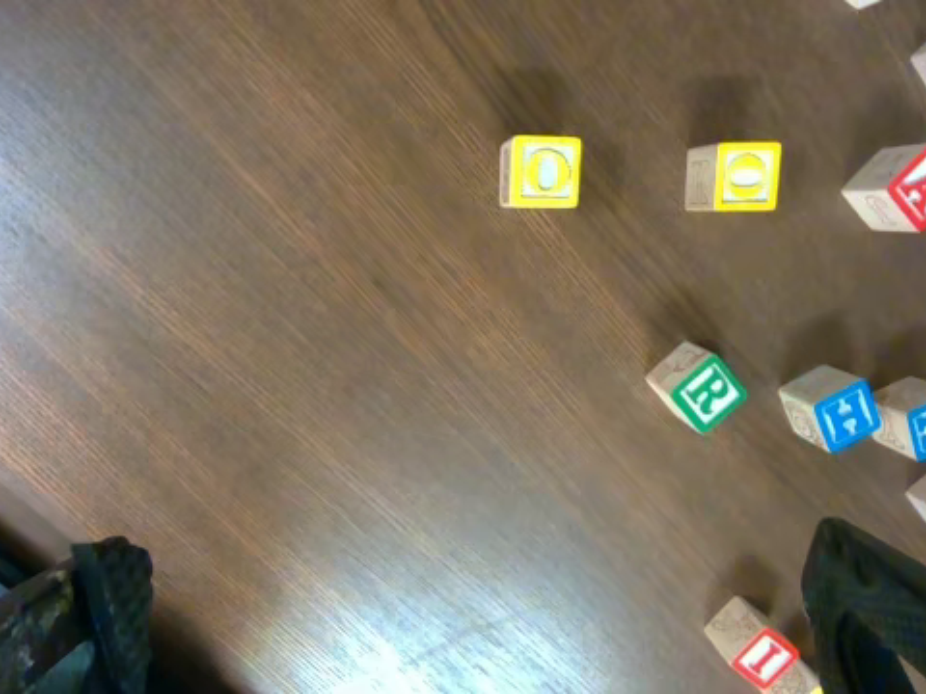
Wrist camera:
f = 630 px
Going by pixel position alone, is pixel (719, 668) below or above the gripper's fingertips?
below
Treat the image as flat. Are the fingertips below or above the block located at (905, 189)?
below
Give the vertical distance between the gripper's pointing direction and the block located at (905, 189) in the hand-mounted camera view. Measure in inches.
0.4 in up
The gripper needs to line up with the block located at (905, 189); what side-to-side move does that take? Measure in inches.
8.3 in right
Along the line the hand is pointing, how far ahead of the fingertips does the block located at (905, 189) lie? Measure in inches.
around 8.8 in
